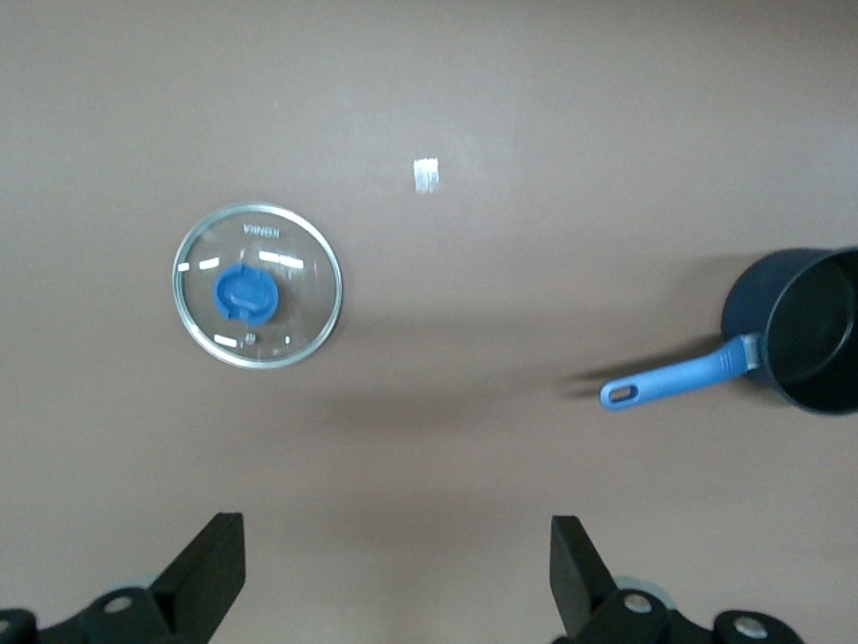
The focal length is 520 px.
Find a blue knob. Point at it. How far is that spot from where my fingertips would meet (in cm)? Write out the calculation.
Where the fingertips would meet: at (400, 524), depth ~ 16.4 cm
Blue knob: at (246, 289), depth ~ 51.1 cm
Forward = object depth - fingertip depth = 51.1 - 16.4 = 34.7 cm
Right of the fingertips ~ -17.4 cm
Down from the fingertips ~ -10.0 cm
Total distance = sqrt(forward**2 + right**2 + down**2) = sqrt(34.7**2 + (-17.4)**2 + (-10.0)**2) = 40.1 cm
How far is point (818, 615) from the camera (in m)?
0.667
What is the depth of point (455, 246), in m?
0.548
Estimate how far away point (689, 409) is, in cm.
60.0
